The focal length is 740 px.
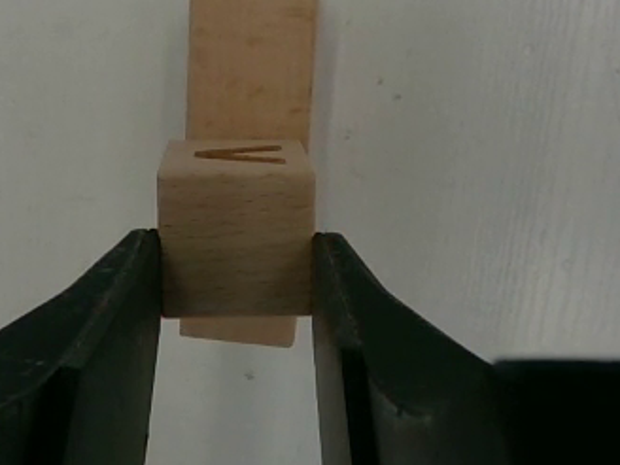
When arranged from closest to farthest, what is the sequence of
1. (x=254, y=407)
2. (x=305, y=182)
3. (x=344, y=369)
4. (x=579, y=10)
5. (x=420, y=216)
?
(x=344, y=369)
(x=305, y=182)
(x=579, y=10)
(x=420, y=216)
(x=254, y=407)

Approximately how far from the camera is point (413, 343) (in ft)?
0.30

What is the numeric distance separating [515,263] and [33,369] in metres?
0.17

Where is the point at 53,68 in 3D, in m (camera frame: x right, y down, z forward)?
(-0.077, -0.049, 0.213)

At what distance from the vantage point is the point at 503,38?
0.21 meters

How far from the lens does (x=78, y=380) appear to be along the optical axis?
3.29 inches

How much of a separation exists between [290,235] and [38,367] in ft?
0.23

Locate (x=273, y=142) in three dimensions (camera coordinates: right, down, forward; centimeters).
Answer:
(-0.9, -2.1, 17.0)

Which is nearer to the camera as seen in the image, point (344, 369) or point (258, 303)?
point (344, 369)

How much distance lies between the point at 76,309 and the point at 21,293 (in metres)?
0.15

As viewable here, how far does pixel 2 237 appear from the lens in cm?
23.0

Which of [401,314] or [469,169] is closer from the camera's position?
[401,314]

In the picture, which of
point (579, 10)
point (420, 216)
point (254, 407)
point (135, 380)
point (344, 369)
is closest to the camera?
point (344, 369)

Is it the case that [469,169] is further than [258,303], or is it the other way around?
[469,169]

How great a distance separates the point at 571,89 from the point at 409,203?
0.06 metres

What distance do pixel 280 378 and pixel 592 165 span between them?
11.5 centimetres

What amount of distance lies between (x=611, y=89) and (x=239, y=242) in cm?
12.4

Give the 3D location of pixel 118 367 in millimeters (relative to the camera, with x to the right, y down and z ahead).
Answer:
(-28, 19, 106)

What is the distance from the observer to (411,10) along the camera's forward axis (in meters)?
0.20

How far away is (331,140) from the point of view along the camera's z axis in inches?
8.53

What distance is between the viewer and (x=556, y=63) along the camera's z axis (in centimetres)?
20.7

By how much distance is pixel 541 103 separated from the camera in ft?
0.69

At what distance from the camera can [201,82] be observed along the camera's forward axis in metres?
0.17
